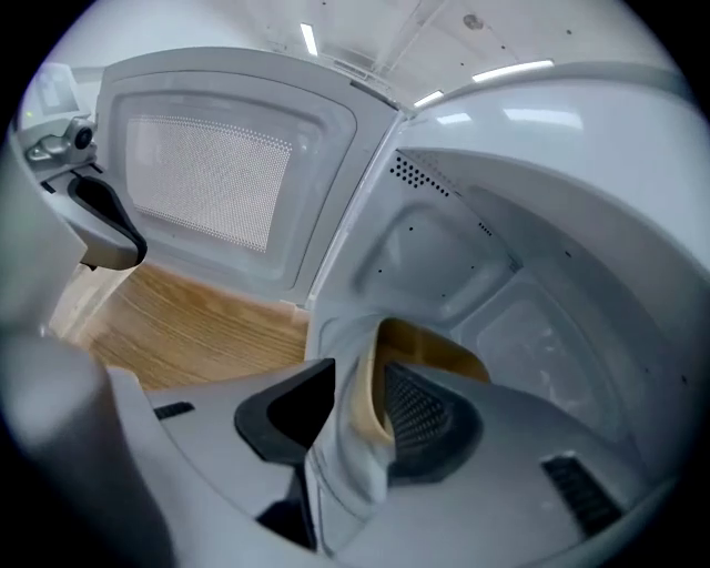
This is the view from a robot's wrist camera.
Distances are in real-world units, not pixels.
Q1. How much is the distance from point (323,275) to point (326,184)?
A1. Just about 0.094 meters.

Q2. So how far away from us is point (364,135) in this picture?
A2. Maybe 0.101 meters.

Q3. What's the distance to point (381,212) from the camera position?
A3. The depth is 0.138 meters.

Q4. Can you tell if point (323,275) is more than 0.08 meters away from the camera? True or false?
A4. true

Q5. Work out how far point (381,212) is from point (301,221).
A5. Looks like 0.074 meters.

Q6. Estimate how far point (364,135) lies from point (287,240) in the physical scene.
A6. About 0.118 meters.

